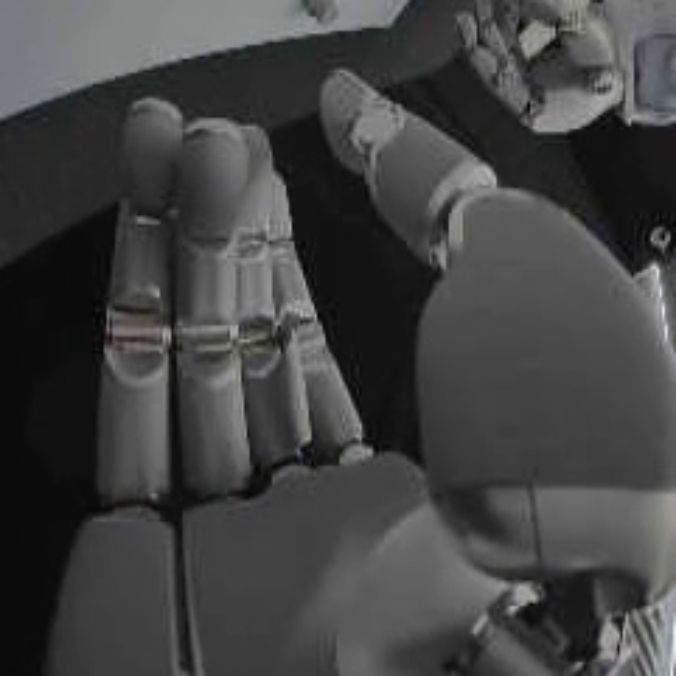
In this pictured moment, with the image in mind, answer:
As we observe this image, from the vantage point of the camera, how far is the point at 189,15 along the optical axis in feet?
0.503

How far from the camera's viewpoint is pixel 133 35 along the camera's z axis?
14.1 cm

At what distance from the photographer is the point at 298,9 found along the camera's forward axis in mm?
215

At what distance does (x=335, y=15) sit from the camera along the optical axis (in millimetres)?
213

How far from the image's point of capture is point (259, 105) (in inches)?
12.09

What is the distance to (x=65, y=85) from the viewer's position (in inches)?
5.48

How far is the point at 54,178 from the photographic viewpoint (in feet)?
0.626

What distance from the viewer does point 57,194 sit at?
0.672ft

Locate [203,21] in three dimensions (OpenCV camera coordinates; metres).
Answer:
(-0.076, -0.131, 0.164)

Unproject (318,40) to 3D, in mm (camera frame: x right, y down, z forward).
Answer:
(-21, -201, 279)

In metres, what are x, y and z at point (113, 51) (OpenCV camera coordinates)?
(-0.112, -0.103, 0.141)

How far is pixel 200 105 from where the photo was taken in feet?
0.799
